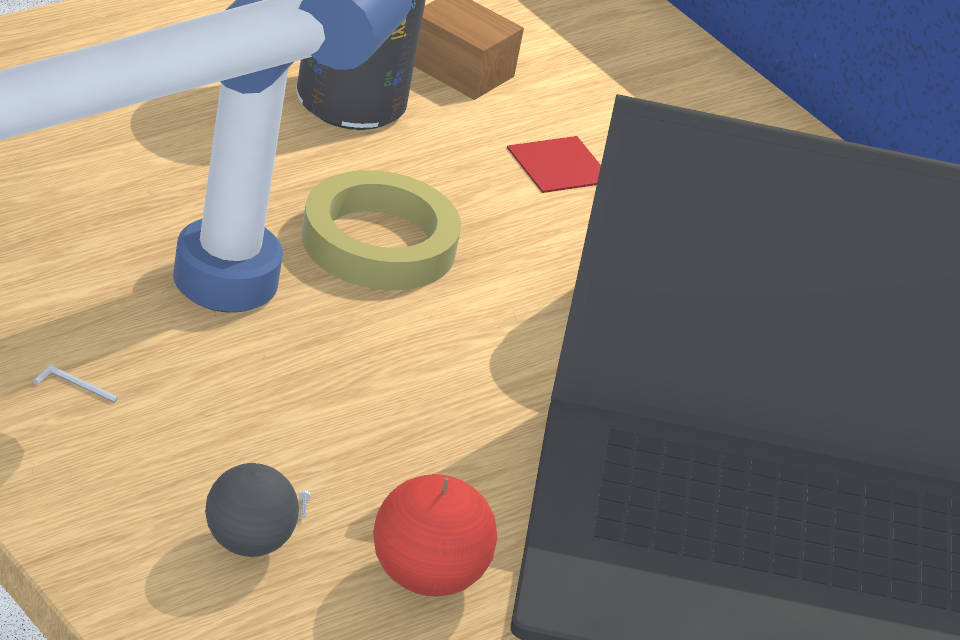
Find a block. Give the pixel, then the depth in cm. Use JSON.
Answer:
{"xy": [467, 46], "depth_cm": 238.0}

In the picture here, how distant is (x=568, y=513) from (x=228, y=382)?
244 millimetres

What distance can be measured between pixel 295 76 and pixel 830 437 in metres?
0.535

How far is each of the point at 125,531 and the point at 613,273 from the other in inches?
14.29

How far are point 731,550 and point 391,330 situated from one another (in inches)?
11.70

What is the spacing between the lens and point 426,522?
1900 mm

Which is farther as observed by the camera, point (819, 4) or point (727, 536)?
point (819, 4)

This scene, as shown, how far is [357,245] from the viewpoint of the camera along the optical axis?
2182 mm

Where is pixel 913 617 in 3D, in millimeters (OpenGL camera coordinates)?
(269, -185, -1982)

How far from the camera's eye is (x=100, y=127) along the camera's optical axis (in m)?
2.288

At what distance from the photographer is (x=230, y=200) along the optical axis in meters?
2.097

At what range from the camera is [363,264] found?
217.5 cm

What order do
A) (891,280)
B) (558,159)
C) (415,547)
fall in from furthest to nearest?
(558,159), (891,280), (415,547)

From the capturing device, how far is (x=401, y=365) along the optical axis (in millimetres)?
2122

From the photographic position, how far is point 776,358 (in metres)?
2.078

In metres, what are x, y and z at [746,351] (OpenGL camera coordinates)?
(0.174, -0.021, -2.078)

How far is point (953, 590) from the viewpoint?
2008 mm

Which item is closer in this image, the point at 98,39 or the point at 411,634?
the point at 411,634
